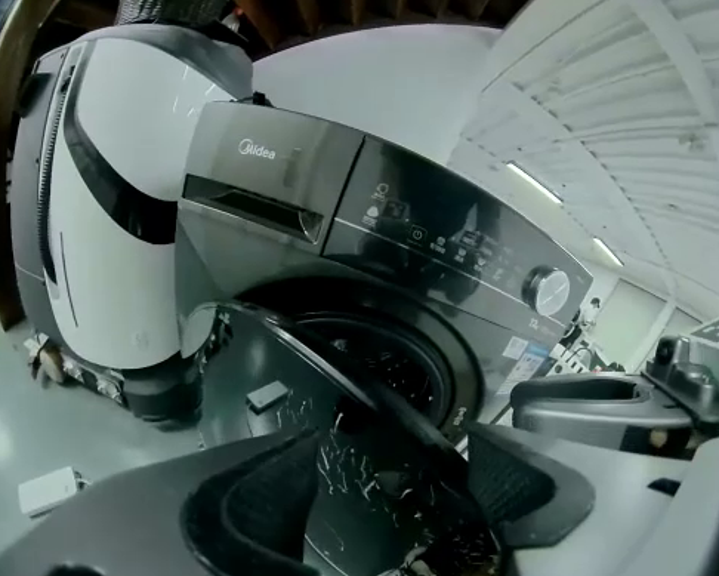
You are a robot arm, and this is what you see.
Is distance camera to the spot at 435,203 smaller than 11 cm? (yes/no) no
Pick the nearer of the spot at 449,142 and the spot at 252,261. spot at 252,261
Work out how far the spot at 543,256 is from the spot at 314,200. Give it in cm. Leave out the unit. 28.2
The spot at 435,203 is how far from the spot at 557,211? Give it in cm. Leave out the unit. 517.6
